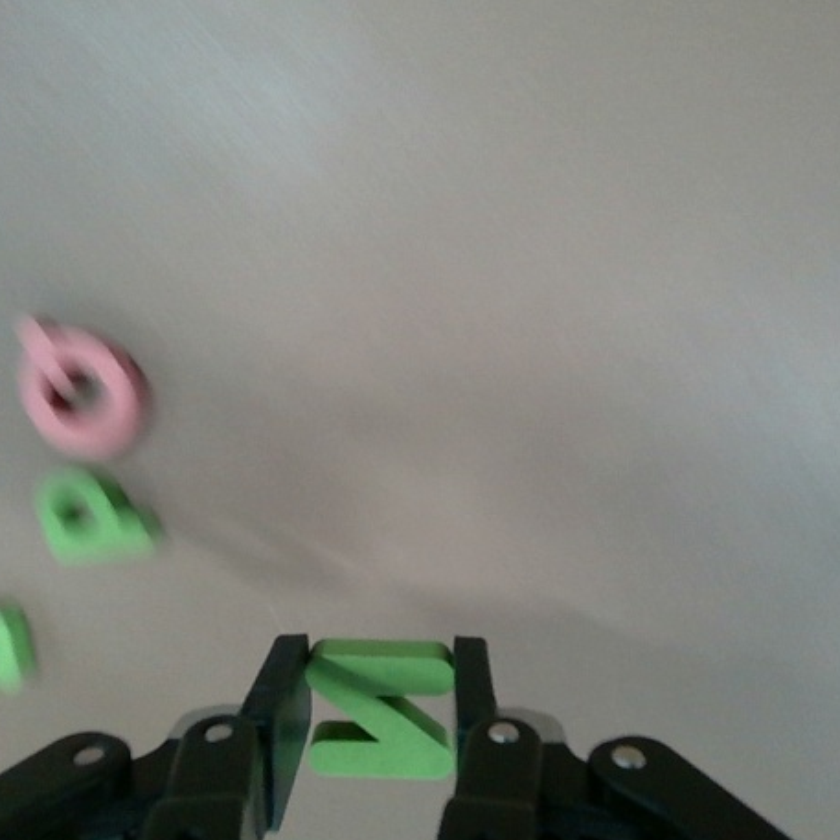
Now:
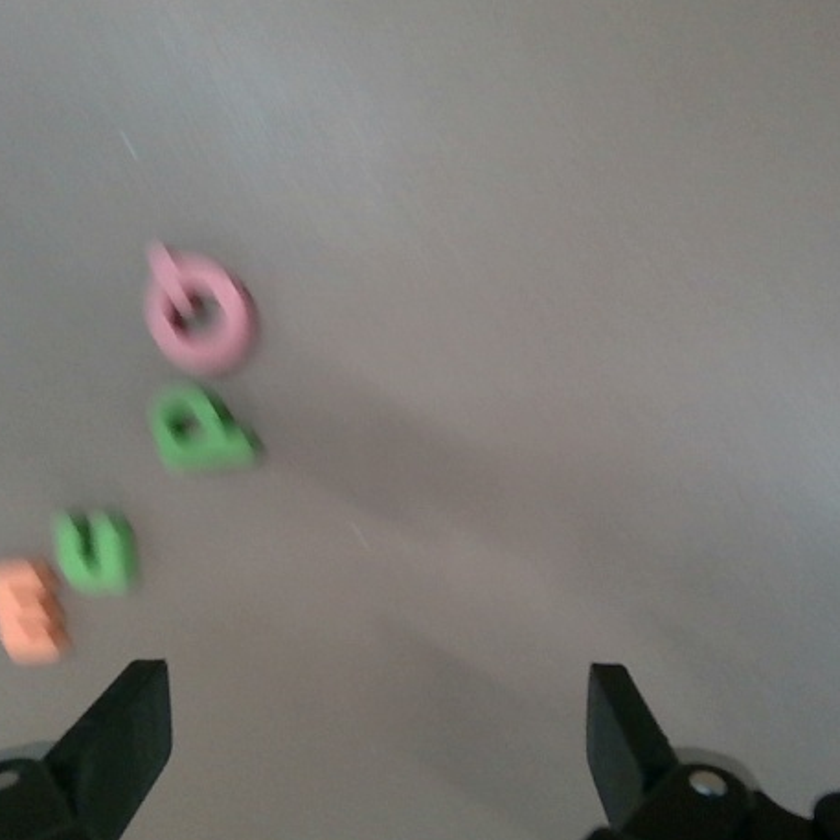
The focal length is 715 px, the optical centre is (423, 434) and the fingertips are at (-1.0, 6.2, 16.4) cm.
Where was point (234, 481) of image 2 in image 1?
[135, 567]
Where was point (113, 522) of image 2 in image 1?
[3, 614]
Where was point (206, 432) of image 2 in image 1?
[99, 521]
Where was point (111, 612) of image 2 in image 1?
[9, 704]
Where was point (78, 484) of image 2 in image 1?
out of view
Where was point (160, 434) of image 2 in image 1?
[49, 523]
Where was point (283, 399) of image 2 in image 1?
[184, 479]
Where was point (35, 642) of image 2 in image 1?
out of view
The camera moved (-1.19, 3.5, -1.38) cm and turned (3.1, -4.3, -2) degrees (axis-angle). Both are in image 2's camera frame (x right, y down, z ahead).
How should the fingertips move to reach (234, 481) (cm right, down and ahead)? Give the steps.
Match in image 1: (135, 567)
Lens distortion: small
Corrected for the turn = (135, 567) rotated by (-3.1, 4.3, 2) degrees = (188, 594)
Shift in y = 594 − 481 = 113 px
Pixels from centre = 594 − 434 = 160 px
Depth = (focal length × move down − pixels from centre × move ahead) / shift = (715 × 3.5 − 160 × (-1.38)) / 113 = (2502.5 − (-220.8)) / 113 = 2723.3 / 113 = 24.1 cm
Right of the camera = (x − centre x) × depth / focal length = (234 − 423) × 24.1 / 715 = -6.4 cm
Down from the camera = (y − centre y) × depth / focal length = (481 − 434) × 24.1 / 715 = 1.6 cm
From the fingertips = (right, down, depth) − fingertips = (-6.4, 1.6, 24.1) − (-1.0, 6.2, 16.4) = (-5.4, -4.6, 7.7) cm
If I closed now, would that point be between the fingertips? no
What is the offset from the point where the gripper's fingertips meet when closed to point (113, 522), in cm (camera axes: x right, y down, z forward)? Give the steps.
Match in image 1: (3, 614)
Lens distortion: small
Corrected for the turn = (3, 614) rotated by (-3.1, 4.3, 2) degrees = (60, 634)
Shift in y = 634 − 522 = 112 px
Pixels from centre = 634 − 434 = 200 px
Depth = (focal length × move down − pixels from centre × move ahead) / shift = (715 × 3.5 − 200 × (-1.38)) / 112 = (2502.5 − (-276)) / 112 = 2778.5 / 112 = 24.8 cm
Right of the camera = (x − centre x) × depth / focal length = (113 − 423) × 24.8 / 715 = -10.8 cm
Down from the camera = (y − centre y) × depth / focal length = (522 − 434) × 24.8 / 715 = 3.1 cm
From the fingertips = (right, down, depth) − fingertips = (-10.8, 3.1, 24.8) − (-1.0, 6.2, 16.4) = (-9.8, -3.1, 8.4) cm
If I closed now, would that point be between the fingertips? no
